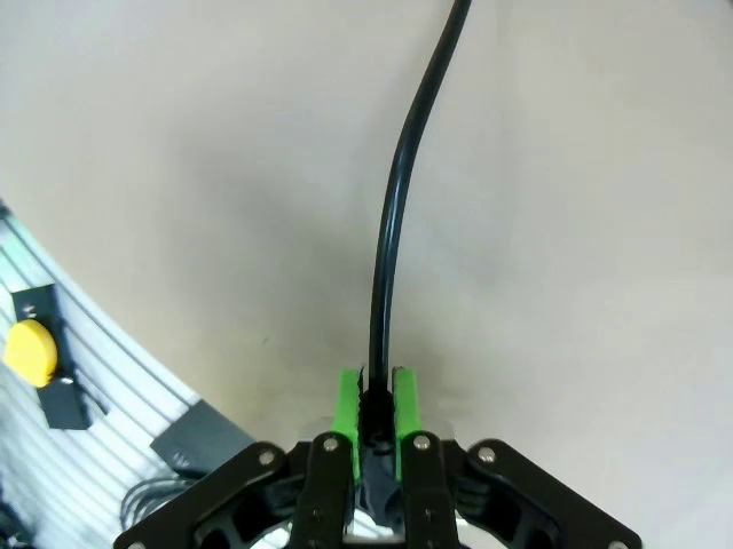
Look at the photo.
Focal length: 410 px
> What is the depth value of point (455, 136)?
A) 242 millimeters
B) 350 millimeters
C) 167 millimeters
C)
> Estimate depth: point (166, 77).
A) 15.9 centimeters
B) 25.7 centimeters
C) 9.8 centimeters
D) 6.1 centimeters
A)
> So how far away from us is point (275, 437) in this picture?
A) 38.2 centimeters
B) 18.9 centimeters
B)
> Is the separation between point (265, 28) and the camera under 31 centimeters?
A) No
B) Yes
B)
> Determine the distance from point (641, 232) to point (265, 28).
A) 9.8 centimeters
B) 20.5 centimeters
B)
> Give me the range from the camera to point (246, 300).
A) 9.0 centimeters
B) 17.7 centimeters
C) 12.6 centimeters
B)
